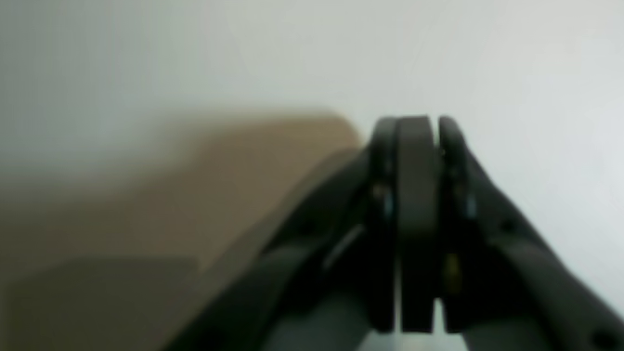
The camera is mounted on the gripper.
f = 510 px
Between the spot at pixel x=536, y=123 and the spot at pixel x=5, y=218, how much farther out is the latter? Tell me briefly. 0.026 meters behind.
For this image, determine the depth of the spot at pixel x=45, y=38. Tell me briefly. About 0.147 meters from the camera.
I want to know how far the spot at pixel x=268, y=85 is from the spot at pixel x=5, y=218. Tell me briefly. Straight line: 0.079 meters.
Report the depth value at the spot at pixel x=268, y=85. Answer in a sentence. The spot at pixel x=268, y=85 sits about 0.138 meters away.
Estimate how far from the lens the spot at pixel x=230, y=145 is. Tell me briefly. Looks like 0.142 meters.
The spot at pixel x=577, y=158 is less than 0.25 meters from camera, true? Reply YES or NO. YES
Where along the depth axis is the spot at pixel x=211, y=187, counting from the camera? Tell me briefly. 0.143 meters from the camera.
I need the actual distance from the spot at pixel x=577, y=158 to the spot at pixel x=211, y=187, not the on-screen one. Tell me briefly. Around 0.099 meters.
